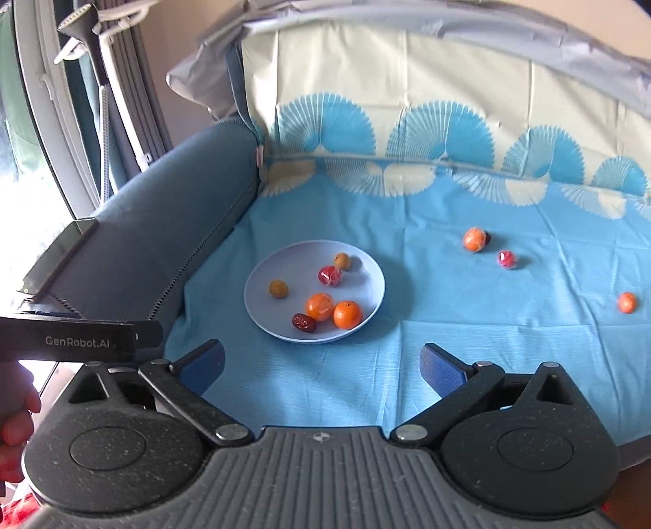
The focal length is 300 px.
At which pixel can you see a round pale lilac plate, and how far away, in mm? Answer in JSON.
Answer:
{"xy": [265, 269], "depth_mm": 463}

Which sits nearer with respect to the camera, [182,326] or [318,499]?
[318,499]

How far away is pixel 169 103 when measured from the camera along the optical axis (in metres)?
0.884

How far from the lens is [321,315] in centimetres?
38.5

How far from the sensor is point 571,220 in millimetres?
497

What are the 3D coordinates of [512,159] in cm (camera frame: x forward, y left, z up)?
(61.5, -47.1, 28.1)

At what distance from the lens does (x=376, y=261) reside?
0.489 m

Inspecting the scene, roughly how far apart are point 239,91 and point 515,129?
698 millimetres

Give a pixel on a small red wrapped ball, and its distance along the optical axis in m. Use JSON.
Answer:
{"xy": [507, 259], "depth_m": 0.422}

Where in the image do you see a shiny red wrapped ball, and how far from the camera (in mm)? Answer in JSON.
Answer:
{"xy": [330, 275], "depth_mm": 436}

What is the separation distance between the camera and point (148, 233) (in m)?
0.395

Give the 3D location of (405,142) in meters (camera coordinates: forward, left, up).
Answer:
(0.658, -0.194, 0.309)

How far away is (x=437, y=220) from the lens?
1.793ft

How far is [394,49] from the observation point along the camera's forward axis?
546 mm

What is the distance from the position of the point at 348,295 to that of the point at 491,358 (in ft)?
0.702

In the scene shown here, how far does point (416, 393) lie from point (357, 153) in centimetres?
57.4

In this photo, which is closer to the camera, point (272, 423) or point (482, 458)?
point (482, 458)

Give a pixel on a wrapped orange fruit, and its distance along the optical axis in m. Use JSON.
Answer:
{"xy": [475, 239], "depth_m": 0.458}

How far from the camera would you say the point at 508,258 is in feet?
1.385

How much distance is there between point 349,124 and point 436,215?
0.306 m

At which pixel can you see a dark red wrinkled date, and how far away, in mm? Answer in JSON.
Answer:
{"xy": [304, 322], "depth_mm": 381}

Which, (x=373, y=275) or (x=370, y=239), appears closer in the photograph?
(x=373, y=275)

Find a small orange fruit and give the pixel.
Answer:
(627, 302)
